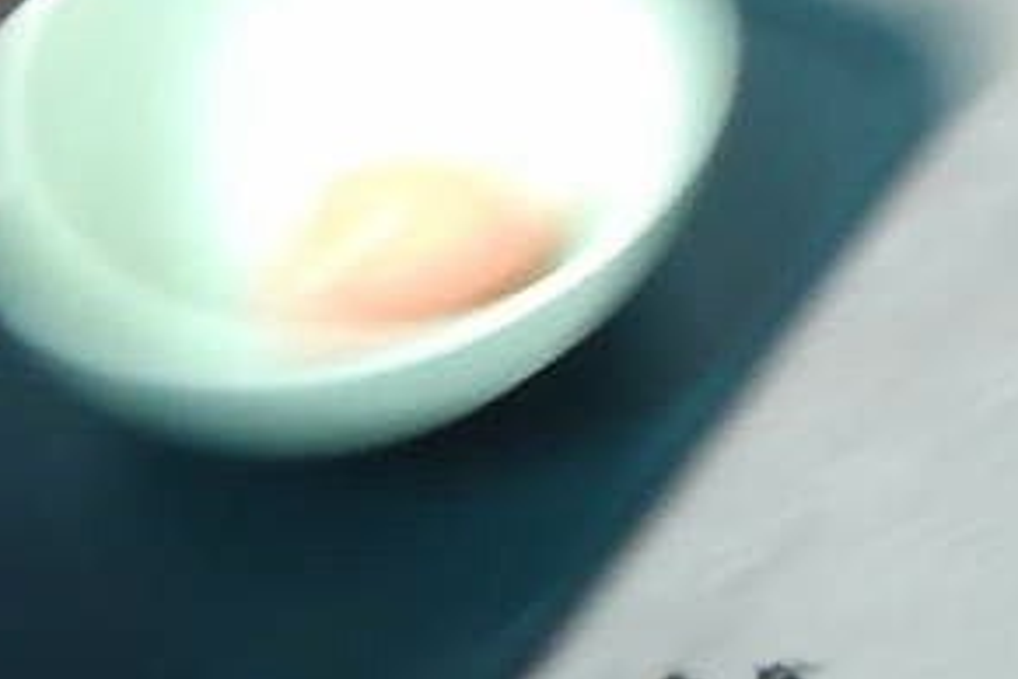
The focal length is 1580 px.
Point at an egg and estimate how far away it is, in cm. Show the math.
Pixel: (411, 243)
Opposite edges: (267, 264), (554, 217)
Apparent size = sqrt((554 - 267)**2 + (264 - 217)**2) = 291 px
Actual size ~ 6.2 cm
Distance from the camera = focal length * actual size / apparent size = 1580 * 6.2 / 291 = 33.7 cm
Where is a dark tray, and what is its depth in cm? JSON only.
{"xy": [232, 663], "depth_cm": 29.3}
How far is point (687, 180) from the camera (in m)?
0.367
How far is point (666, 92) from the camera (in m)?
0.299
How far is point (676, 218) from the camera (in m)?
0.360
